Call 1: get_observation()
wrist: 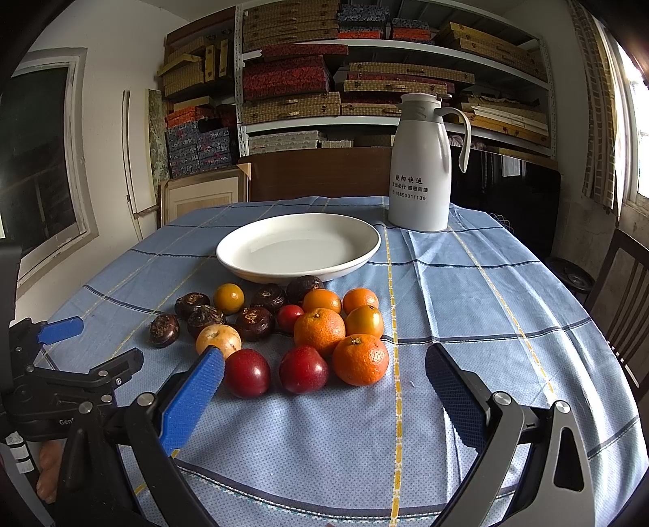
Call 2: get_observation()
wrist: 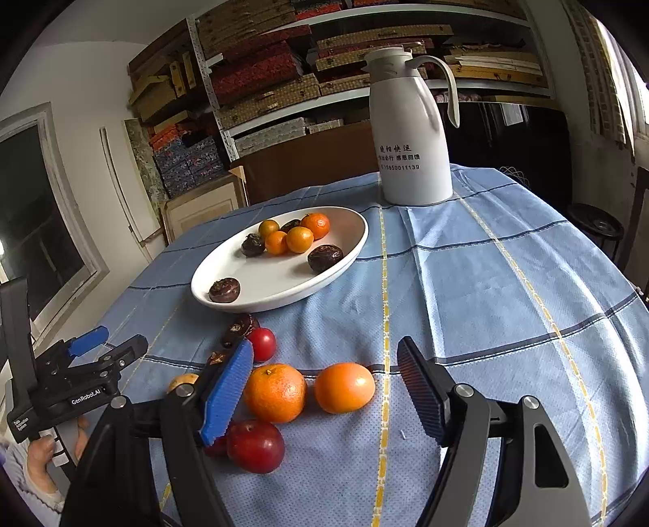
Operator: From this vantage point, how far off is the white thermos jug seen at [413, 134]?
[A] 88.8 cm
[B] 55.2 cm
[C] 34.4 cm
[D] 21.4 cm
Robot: C
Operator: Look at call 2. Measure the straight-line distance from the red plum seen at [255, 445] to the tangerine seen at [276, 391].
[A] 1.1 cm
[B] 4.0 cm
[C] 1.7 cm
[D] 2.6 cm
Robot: B
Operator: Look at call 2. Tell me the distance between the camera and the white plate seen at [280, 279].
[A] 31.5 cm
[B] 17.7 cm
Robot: A
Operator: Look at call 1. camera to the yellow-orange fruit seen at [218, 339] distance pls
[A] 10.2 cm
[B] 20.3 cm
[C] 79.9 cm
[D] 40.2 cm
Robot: B
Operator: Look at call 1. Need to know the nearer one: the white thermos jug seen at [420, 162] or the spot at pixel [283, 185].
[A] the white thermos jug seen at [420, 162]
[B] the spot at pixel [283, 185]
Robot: A
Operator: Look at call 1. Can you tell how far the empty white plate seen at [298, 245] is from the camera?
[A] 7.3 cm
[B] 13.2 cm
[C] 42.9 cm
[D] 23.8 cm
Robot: C
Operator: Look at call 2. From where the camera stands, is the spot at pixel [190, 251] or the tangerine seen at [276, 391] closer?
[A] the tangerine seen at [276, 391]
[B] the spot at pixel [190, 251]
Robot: A
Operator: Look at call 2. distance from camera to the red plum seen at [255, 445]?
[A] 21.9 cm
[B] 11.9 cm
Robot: B
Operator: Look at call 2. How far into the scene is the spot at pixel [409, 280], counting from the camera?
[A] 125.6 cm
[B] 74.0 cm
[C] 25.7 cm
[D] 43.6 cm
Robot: C
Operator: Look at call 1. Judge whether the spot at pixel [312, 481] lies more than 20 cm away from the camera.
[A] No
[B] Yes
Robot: A
